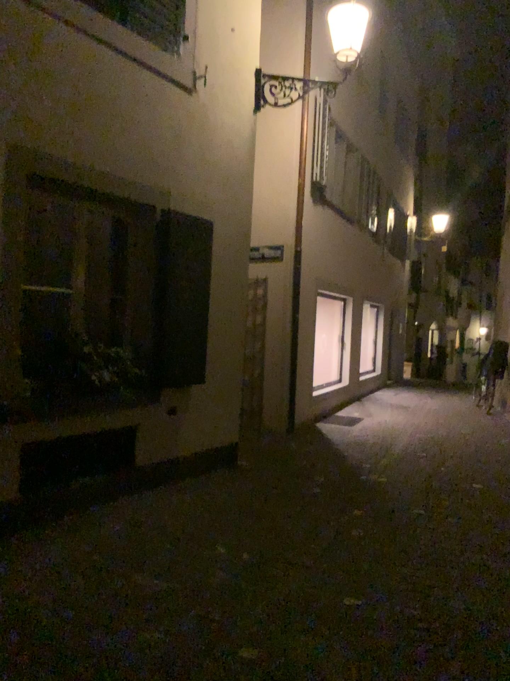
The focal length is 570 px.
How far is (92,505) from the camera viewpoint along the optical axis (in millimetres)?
4324

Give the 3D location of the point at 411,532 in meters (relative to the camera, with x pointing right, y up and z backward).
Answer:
(1.18, -1.49, -4.26)

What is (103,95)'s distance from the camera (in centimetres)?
428

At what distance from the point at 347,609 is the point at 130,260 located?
10.2 ft

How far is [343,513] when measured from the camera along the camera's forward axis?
459cm

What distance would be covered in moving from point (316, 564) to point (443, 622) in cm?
90

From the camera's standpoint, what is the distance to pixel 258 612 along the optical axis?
311 cm

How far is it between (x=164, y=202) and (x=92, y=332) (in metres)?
1.38

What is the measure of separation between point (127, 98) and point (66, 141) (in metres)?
0.74

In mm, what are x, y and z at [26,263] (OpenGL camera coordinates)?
(-1533, 469, -3840)

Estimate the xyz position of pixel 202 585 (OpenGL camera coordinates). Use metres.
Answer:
(-0.30, -1.47, -3.33)

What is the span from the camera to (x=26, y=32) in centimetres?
369

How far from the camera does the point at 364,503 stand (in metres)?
4.83

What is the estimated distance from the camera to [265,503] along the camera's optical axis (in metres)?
4.73

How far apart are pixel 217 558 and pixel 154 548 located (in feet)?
1.39

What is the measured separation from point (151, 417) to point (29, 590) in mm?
1976

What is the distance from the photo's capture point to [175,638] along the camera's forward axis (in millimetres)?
2807

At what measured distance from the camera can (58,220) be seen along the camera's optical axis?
4.13 meters
